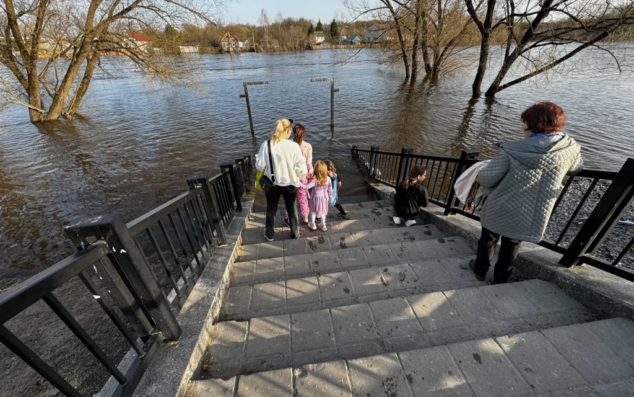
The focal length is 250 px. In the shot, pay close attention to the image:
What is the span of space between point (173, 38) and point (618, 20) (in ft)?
60.3

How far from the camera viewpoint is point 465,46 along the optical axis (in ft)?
63.2

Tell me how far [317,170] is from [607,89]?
78.7 feet

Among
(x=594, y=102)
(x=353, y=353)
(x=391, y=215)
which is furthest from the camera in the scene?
(x=594, y=102)

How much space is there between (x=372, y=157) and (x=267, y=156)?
4.99 metres

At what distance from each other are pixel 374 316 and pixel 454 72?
94.4ft

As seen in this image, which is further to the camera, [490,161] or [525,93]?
[525,93]

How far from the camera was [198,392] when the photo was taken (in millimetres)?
1669

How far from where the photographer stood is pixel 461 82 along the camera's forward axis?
70.4ft

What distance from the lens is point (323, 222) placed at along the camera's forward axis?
13.7 ft

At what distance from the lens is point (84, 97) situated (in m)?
19.1

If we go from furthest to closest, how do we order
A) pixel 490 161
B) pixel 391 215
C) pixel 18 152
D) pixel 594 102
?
pixel 594 102 > pixel 18 152 > pixel 391 215 > pixel 490 161

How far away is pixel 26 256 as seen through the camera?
4820 millimetres

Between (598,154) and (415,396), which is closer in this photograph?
(415,396)

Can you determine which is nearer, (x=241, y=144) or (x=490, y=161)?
(x=490, y=161)

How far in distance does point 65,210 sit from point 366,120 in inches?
519

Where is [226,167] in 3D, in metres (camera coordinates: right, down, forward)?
(-1.58, -0.54, 4.29)

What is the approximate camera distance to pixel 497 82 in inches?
607

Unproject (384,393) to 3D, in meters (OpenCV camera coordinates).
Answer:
(0.44, 1.27, 1.60)

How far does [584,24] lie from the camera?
10234 mm

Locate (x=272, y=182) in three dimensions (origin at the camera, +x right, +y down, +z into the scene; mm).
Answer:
(-630, -221, 3455)

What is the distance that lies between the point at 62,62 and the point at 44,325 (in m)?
20.6

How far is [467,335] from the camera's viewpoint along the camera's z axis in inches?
79.5
